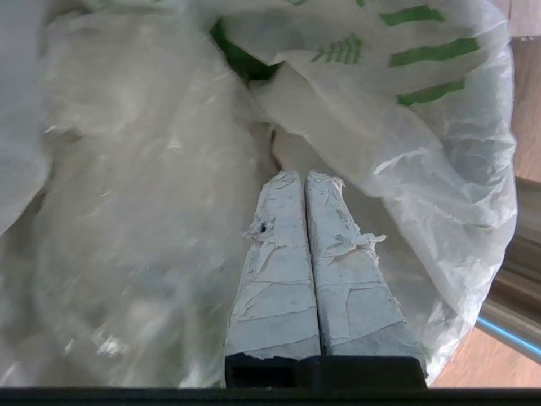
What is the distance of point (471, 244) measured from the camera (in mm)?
140

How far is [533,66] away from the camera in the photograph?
22.72 inches

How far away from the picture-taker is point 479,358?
0.768 m

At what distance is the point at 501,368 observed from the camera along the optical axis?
82.1cm

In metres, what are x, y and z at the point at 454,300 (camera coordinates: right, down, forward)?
(0.073, 0.039, 0.145)

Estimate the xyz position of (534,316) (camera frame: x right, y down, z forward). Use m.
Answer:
(0.303, 0.130, 0.415)

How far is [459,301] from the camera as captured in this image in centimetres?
14.5

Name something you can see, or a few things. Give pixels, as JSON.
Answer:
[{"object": "trash bag", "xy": [416, 140]}]

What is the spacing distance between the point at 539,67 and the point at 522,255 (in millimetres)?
346

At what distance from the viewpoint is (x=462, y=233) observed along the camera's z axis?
14.0cm

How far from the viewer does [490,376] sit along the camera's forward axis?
803 mm

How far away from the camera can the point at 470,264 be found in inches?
5.56

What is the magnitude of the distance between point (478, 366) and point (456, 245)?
0.808 metres
